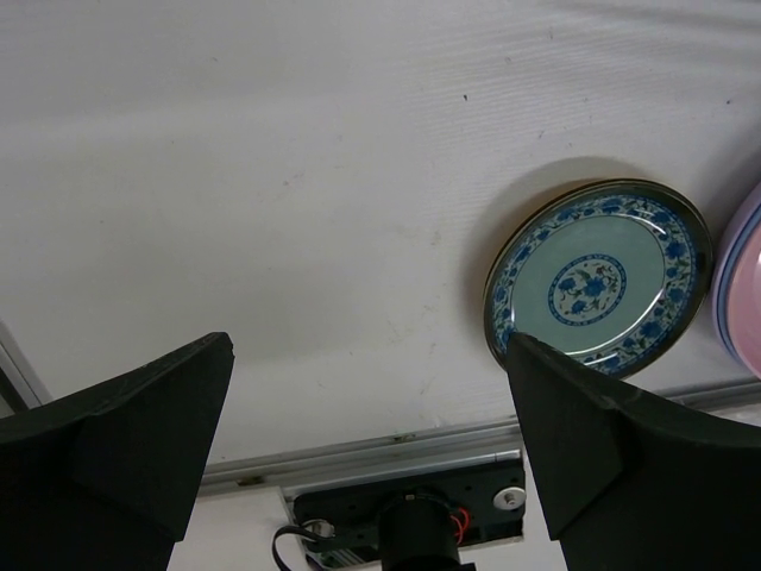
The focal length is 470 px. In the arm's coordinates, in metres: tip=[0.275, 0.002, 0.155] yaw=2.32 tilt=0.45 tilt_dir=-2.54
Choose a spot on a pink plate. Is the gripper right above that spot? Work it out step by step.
Pink plate: at (743, 300)
Going straight down, the gripper lands at: (357, 214)
Offset right in the image ≈ 0.261 m
Offset up in the image ≈ -0.066 m
Image right, in the arm's axes = (cos(yaw), sin(yaw)) = (cos(2.32), sin(2.32)) = (-0.681, 0.732)
Image up, in the arm's axes = (-sin(yaw), cos(yaw)) = (-0.732, -0.681)
Move = offset right · image right + offset up · image up = 0.261 · (-0.681, 0.732) + (-0.066) · (-0.732, -0.681) = (-0.129, 0.236) m
New position = tip + move = (0.275, 0.002) + (-0.129, 0.236) = (0.146, 0.238) m
Distance to move = √((-0.129)² + 0.236²) = 0.269 m
Lined up (within 0.02 m)? 0.269 ≥ 0.02, so no
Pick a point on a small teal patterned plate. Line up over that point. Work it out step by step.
Small teal patterned plate: at (603, 274)
Going straight down, the gripper lands at: (357, 214)
Offset right in the image ≈ 0.160 m
Offset up in the image ≈ -0.044 m
Image right, in the arm's axes = (cos(yaw), sin(yaw)) = (cos(2.32), sin(2.32)) = (-0.681, 0.732)
Image up, in the arm's axes = (-sin(yaw), cos(yaw)) = (-0.732, -0.681)
Move = offset right · image right + offset up · image up = 0.160 · (-0.681, 0.732) + (-0.044) · (-0.732, -0.681) = (-0.077, 0.147) m
New position = tip + move = (0.275, 0.002) + (-0.077, 0.147) = (0.198, 0.149) m
Distance to move = √((-0.077)² + 0.147²) = 0.166 m
Lined up before moving (within 0.02 m)? 0.166 ≥ 0.02, so no
